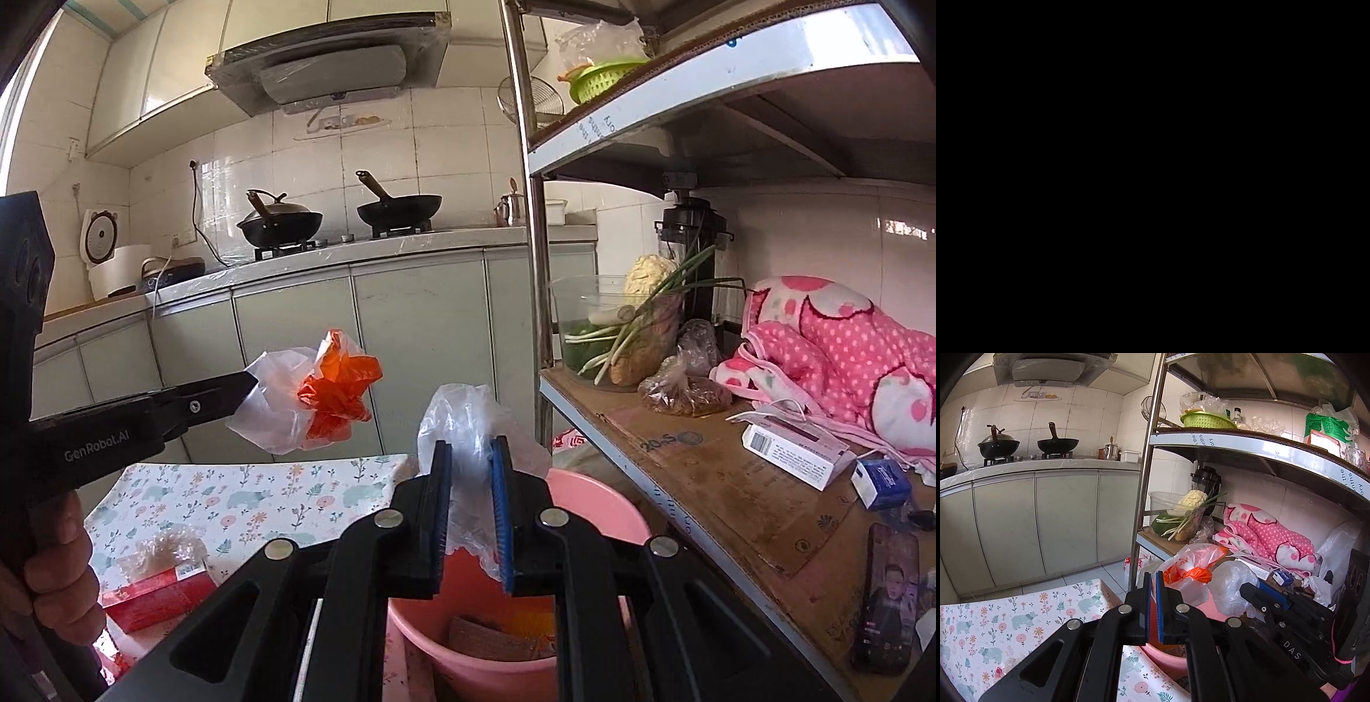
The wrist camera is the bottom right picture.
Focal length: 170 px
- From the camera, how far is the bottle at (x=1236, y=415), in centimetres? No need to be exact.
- 54cm
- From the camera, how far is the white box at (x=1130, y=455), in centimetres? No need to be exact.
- 100cm
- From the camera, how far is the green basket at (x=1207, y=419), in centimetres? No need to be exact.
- 42cm
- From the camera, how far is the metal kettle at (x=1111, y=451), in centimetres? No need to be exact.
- 117cm
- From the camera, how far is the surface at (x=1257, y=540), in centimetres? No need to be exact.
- 56cm
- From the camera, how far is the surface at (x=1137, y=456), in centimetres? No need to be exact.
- 102cm
